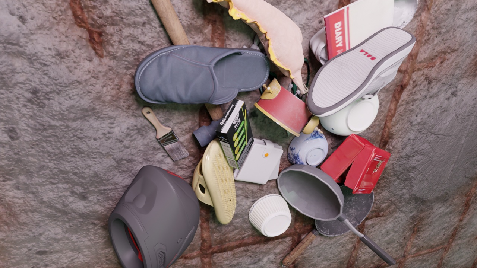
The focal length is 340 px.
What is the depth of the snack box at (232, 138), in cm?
71.7
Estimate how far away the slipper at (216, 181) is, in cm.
78.6
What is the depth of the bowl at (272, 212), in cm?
92.2
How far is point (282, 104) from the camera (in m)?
0.791
